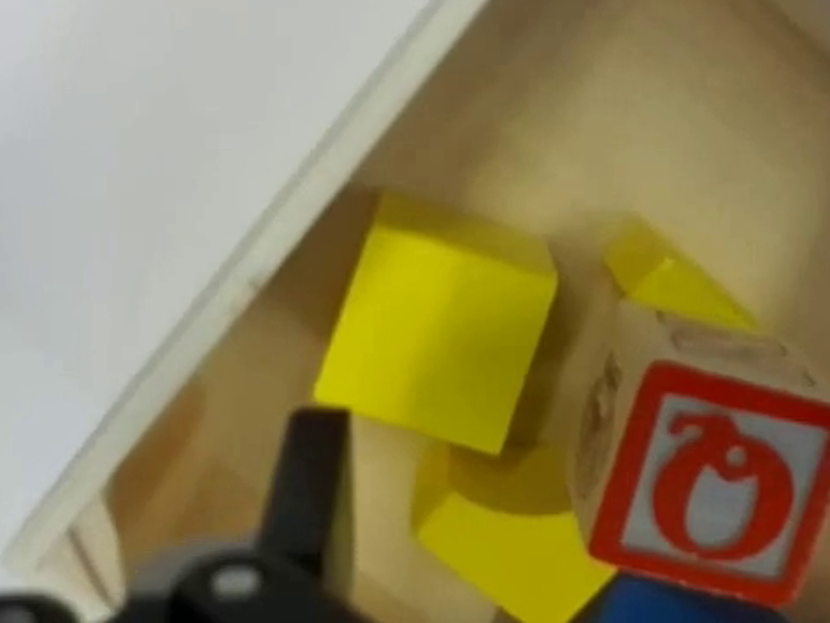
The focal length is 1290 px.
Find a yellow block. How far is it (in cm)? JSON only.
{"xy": [448, 300], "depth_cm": 17.2}
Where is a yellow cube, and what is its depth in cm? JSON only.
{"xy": [665, 283], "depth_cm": 18.6}
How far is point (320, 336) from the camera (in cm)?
21.5
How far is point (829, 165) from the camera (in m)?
0.215
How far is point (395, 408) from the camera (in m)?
0.177
